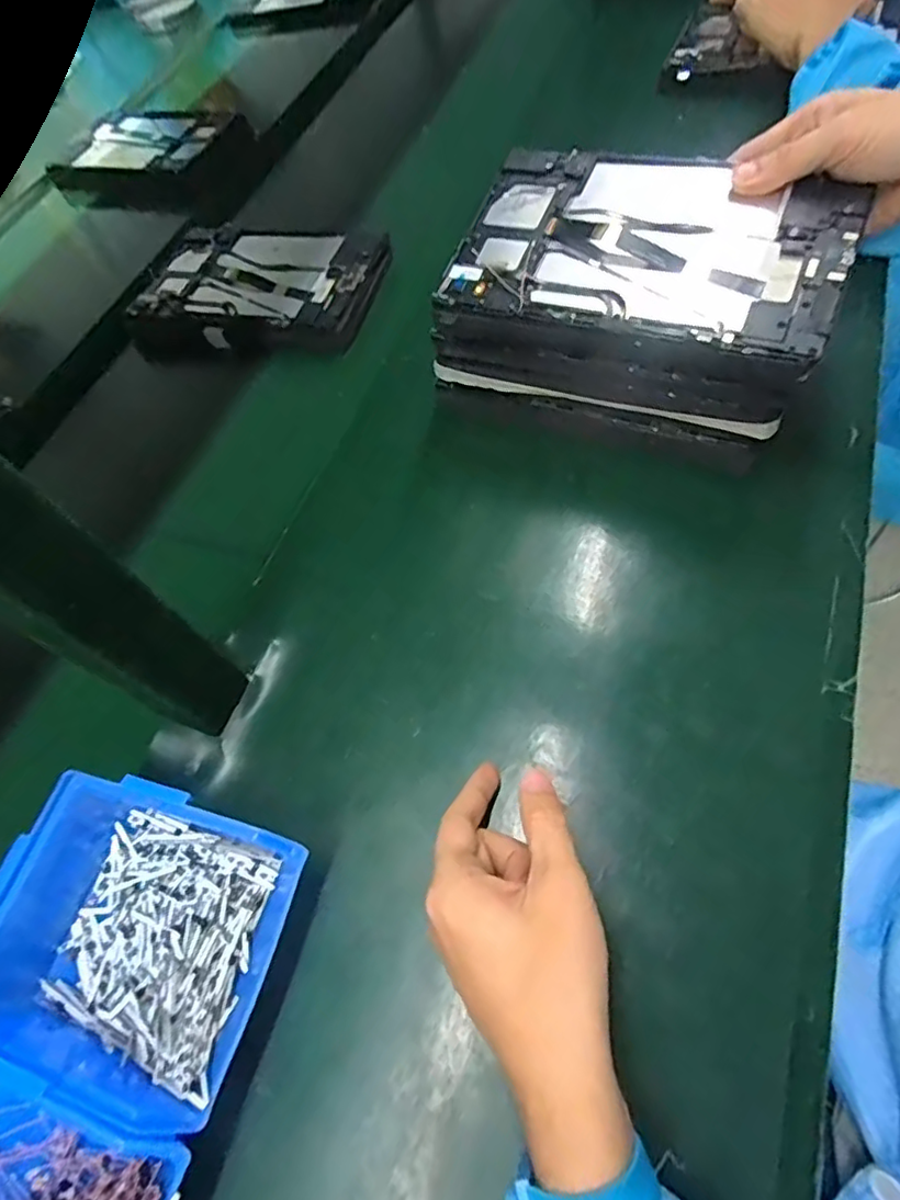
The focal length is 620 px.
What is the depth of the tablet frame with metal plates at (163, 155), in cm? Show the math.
Edges: (49, 166), (238, 166)
True size: about 25.5 cm
Apparent size = 238 - 49 = 189 px
Depth = focal length * true size / apparent size = 620 * 25.5 / 189 = 83.7 cm
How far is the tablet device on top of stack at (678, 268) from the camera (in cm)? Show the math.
Edges: (462, 240), (841, 293)
True size: about 24.6 cm
Apparent size = sqrt((841 - 462)^2 + (293 - 240)^2) = 383 px
Depth = focal length * true size / apparent size = 620 * 24.6 / 383 = 39.8 cm
